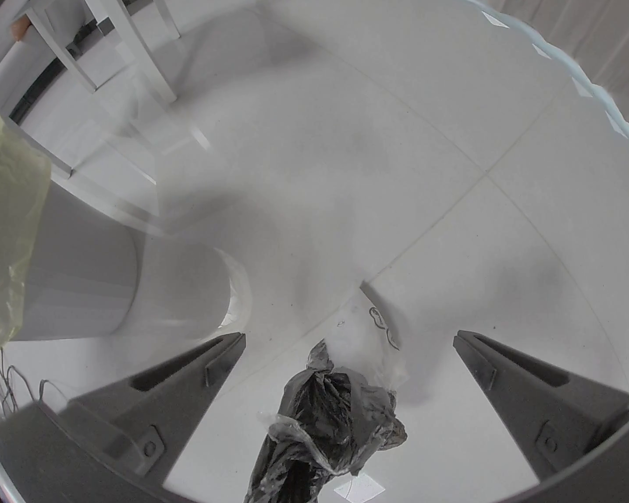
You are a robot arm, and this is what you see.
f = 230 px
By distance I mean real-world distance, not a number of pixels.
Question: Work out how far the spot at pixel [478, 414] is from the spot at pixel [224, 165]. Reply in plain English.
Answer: The distance of the spot at pixel [478, 414] from the spot at pixel [224, 165] is about 47.3 centimetres.

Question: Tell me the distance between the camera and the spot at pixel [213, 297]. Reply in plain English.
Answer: From the look of it, the spot at pixel [213, 297] is 27.1 centimetres from the camera.

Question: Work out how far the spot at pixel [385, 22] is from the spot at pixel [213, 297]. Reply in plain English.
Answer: A straight line from the spot at pixel [385, 22] to the spot at pixel [213, 297] would be 68.8 centimetres long.

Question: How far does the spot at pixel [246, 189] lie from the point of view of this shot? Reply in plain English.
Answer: From the look of it, the spot at pixel [246, 189] is 29.8 centimetres from the camera.

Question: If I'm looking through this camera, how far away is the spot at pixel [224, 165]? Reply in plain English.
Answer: In this image, the depth of the spot at pixel [224, 165] is roughly 31.2 centimetres.

